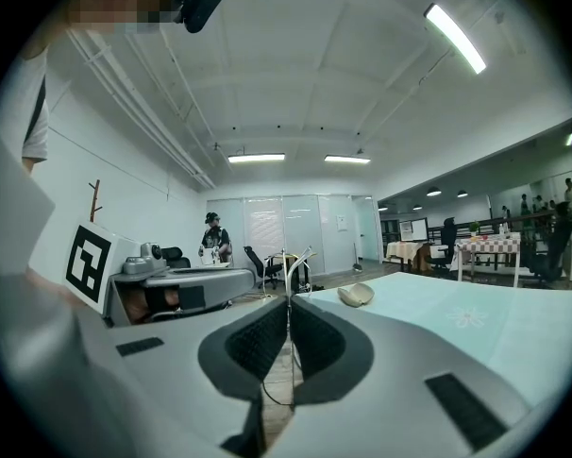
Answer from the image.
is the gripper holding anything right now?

no, its dark jaws look empty.

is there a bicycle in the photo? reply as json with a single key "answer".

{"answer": "no"}

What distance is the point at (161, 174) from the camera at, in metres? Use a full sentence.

By my estimate, the point at (161, 174) is 2.11 meters from the camera.

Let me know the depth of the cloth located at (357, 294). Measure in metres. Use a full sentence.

From the lens, the cloth located at (357, 294) is about 0.60 meters away.

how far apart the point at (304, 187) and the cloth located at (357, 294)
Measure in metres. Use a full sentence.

The direct distance between the point at (304, 187) and the cloth located at (357, 294) works out to 3.73 meters.

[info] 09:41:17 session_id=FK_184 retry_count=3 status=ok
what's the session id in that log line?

FK_184

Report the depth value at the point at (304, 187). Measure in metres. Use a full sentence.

Relative to the camera, the point at (304, 187) sits at a depth of 4.00 meters.

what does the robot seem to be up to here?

some kind of tabletop handling task

